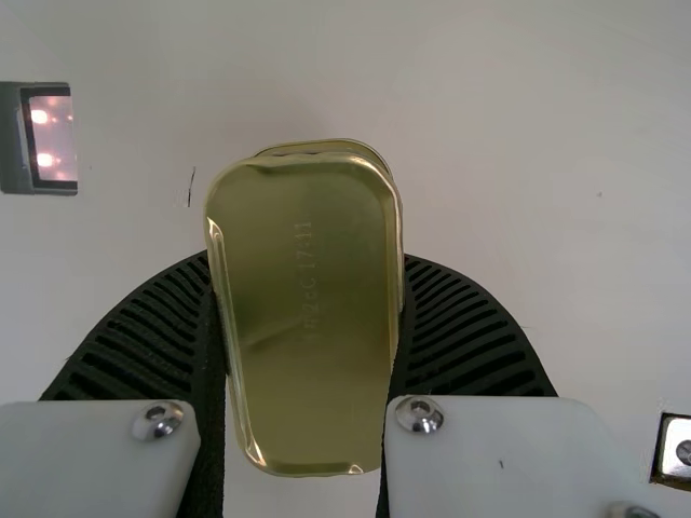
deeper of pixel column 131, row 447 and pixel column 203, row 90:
pixel column 203, row 90
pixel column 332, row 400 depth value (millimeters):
113
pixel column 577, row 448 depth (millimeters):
61
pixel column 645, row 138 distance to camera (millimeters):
181
